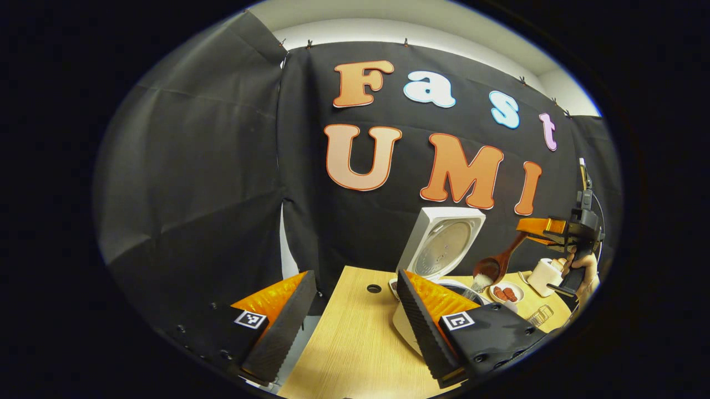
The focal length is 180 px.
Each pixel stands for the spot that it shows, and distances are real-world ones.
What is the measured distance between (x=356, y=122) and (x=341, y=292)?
2.537ft

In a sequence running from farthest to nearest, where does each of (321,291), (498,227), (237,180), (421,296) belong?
(321,291), (498,227), (237,180), (421,296)

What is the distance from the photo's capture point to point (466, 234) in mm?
394

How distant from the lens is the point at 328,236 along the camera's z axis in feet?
3.000

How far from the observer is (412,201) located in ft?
2.314

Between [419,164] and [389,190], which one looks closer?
[419,164]

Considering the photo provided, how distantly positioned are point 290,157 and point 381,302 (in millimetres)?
819

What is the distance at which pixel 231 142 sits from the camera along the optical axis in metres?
0.482

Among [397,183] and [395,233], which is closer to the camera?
[397,183]

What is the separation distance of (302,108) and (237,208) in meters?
0.616

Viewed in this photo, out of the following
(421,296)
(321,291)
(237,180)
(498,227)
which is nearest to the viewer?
(421,296)

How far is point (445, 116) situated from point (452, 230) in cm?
55.6

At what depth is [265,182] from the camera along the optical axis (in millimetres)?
722

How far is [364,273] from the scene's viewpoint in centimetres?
72.6

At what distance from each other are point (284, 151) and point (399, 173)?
1.836ft

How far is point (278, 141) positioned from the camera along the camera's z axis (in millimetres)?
771

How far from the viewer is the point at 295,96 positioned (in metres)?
0.720

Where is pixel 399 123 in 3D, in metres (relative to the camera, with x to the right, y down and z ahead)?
(0.178, -0.363, 0.643)

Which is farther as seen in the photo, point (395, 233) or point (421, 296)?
point (395, 233)

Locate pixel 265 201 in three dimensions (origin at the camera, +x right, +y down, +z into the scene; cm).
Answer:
(-40.4, -0.3, 71.9)

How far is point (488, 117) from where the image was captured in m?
0.541

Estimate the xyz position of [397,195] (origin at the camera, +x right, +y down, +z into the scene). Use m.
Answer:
(0.174, -0.032, 0.717)

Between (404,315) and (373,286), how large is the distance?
0.301m
